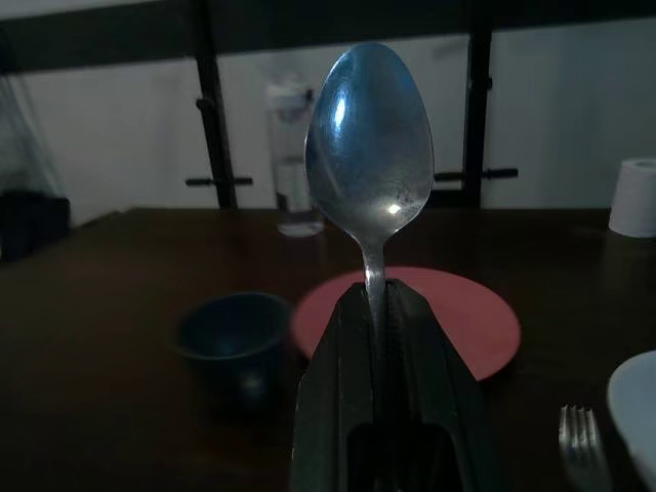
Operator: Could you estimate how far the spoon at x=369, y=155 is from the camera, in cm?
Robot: 12.4 centimeters
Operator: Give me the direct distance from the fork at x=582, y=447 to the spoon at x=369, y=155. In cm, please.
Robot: 26.7 centimeters
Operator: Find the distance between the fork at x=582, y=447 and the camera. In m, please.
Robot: 0.272 meters
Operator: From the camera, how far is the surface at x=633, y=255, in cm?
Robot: 54.1 centimeters
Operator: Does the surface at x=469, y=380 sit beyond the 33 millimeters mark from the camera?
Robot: yes
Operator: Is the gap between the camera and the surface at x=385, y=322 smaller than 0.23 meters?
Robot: yes
